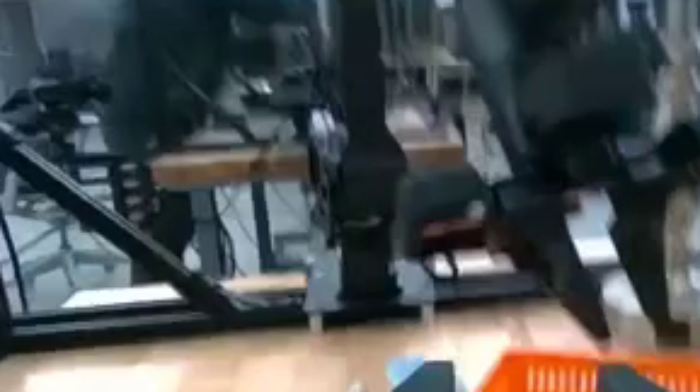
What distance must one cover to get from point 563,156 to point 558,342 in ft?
1.02

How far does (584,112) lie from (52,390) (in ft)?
1.67

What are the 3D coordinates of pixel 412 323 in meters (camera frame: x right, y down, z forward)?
(0.061, 0.120, 0.739)

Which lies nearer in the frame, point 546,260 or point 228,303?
point 546,260

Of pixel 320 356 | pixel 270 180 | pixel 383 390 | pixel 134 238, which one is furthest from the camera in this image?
pixel 270 180

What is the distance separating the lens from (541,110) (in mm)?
388

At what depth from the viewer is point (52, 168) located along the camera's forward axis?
0.76 metres

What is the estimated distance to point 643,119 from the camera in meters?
0.38

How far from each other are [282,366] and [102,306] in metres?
0.24

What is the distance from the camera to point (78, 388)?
2.215 feet

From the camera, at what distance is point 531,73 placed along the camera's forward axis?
0.40 meters

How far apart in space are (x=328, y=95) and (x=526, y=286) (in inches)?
10.54

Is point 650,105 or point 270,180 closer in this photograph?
point 650,105

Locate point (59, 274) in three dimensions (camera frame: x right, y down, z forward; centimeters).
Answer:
(-118.0, 33.2, 341.5)

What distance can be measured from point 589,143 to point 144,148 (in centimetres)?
155.1

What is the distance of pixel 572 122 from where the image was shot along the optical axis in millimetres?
380

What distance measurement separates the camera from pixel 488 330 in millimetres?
704

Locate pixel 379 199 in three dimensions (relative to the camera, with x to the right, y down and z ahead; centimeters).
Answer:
(2.9, 0.4, 73.5)

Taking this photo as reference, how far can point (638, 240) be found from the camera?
398 mm

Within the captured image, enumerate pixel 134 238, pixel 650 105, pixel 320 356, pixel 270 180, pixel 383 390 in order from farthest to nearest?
pixel 270 180 > pixel 134 238 > pixel 320 356 > pixel 383 390 > pixel 650 105

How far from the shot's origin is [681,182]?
1.271ft

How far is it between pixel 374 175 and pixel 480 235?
31.8 centimetres

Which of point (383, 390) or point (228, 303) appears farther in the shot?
point (228, 303)
